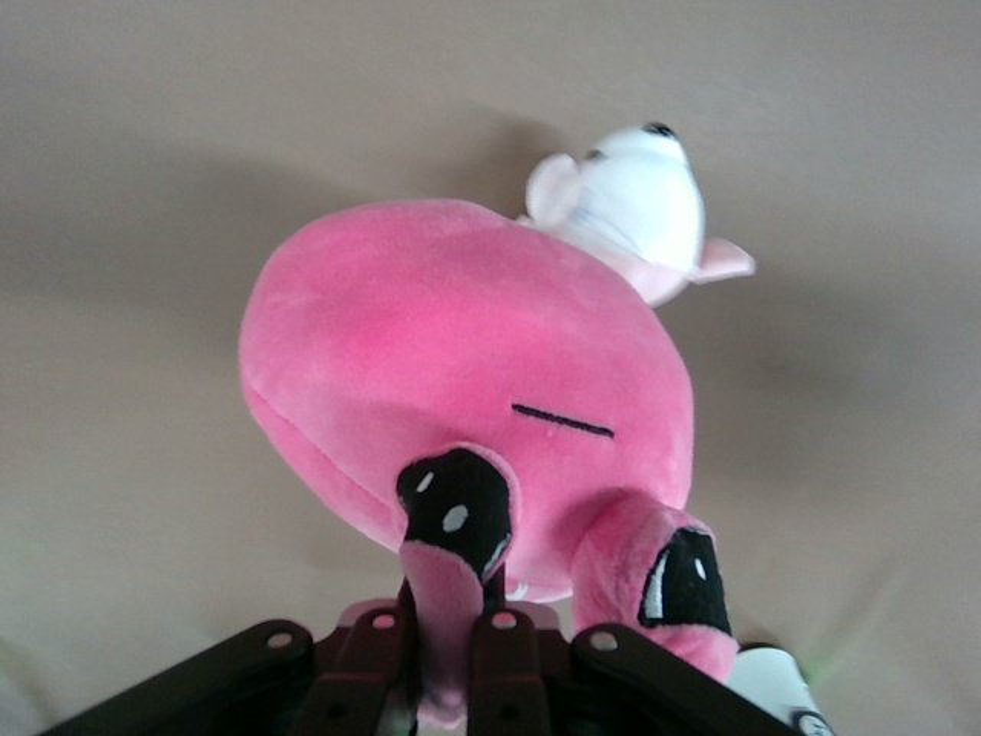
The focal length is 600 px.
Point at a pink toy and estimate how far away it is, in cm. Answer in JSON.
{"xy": [475, 391], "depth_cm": 17.6}
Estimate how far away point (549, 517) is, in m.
0.179
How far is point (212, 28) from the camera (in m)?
0.391
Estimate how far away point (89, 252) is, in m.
0.438
